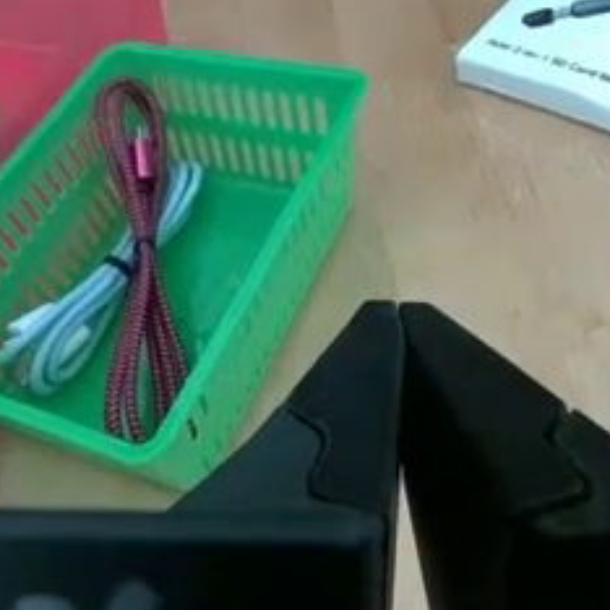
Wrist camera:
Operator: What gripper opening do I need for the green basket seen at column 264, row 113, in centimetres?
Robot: 11.5 cm
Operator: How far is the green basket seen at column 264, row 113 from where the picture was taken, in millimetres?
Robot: 321 mm
